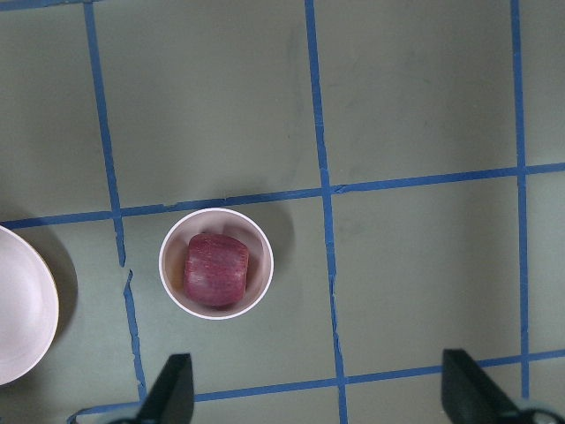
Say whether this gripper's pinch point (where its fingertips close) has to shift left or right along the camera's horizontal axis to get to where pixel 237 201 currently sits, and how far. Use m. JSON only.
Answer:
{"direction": "left", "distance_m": 0.066}

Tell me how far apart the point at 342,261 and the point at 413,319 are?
0.115 m

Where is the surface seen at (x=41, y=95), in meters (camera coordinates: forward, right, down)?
(0.449, -0.266, -0.129)

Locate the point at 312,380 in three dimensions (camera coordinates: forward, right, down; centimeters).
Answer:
(50.5, 3.5, 20.6)

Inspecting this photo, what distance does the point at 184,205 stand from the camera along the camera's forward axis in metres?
0.473

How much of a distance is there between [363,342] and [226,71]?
35.6cm

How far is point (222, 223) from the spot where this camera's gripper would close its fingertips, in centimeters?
32.6

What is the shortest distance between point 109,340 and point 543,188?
54.7 centimetres

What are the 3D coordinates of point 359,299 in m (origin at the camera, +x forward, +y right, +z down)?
(0.495, 0.092, 0.103)

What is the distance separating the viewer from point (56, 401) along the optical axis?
0.492 meters

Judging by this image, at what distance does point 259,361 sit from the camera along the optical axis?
0.500 m

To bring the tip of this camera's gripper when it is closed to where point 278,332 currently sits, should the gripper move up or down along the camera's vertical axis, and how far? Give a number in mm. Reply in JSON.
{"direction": "down", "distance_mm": 87}

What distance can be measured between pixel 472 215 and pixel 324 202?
0.178 metres

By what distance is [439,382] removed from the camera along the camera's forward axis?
0.513 metres

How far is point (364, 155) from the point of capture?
0.473 meters

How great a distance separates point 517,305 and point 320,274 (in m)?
0.249

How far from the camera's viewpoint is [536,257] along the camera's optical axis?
49.8cm

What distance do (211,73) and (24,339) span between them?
37.3cm

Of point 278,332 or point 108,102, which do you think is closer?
point 108,102

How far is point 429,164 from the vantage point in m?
0.478

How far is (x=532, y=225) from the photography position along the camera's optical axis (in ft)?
1.617

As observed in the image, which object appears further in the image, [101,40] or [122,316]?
[122,316]

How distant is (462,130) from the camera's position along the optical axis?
1.559 feet

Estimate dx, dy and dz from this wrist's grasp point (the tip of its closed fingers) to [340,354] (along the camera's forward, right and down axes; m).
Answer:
(0.342, 0.057, 0.116)
